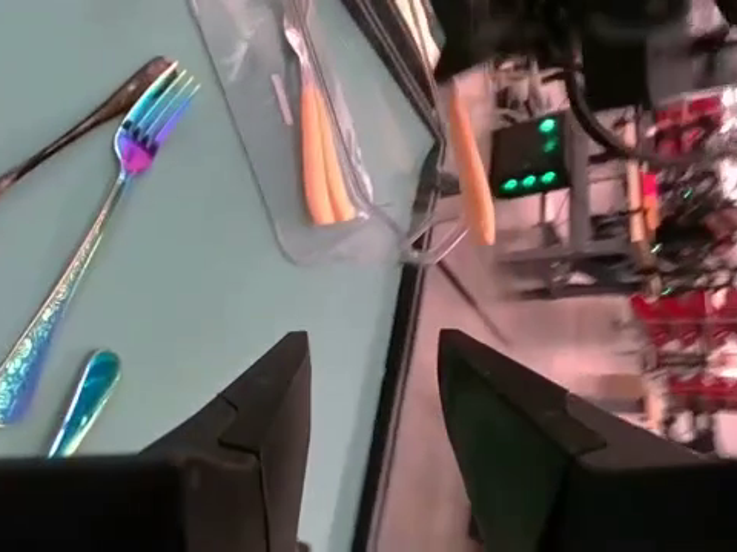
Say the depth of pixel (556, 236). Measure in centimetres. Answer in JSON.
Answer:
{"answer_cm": 373.3}
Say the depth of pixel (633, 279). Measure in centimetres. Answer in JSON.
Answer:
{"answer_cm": 341.1}
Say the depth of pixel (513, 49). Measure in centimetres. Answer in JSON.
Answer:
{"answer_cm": 24.0}
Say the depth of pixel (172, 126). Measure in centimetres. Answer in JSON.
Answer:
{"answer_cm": 28.5}
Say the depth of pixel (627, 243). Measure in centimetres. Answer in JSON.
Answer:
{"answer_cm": 313.9}
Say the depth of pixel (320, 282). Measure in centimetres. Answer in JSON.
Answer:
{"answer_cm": 39.7}
